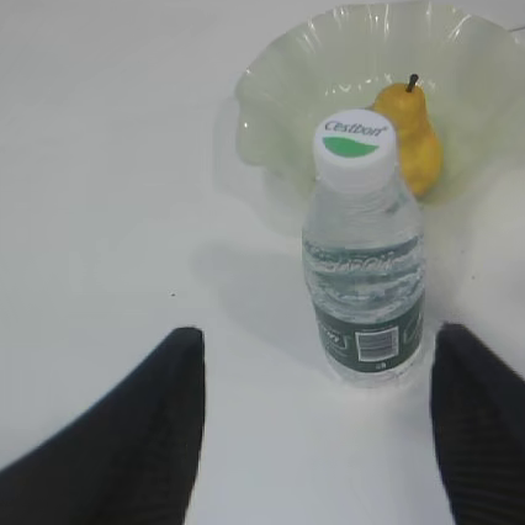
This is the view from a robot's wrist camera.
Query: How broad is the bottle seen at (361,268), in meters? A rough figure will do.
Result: Something like 0.05 meters.
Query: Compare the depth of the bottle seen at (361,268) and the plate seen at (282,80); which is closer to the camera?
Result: The bottle, it seems.
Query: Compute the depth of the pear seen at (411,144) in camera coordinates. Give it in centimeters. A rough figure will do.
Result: It's roughly 39 centimeters from the lens.
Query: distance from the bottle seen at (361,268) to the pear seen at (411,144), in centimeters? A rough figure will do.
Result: Around 15 centimeters, point to point.
